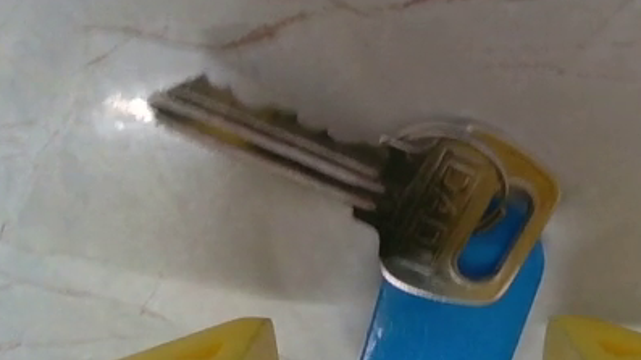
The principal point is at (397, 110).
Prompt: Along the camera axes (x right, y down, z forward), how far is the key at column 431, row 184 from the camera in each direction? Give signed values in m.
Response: [0.004, 0.010, 0.083]

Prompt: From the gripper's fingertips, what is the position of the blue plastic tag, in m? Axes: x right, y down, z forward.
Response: [0.004, 0.001, -0.002]

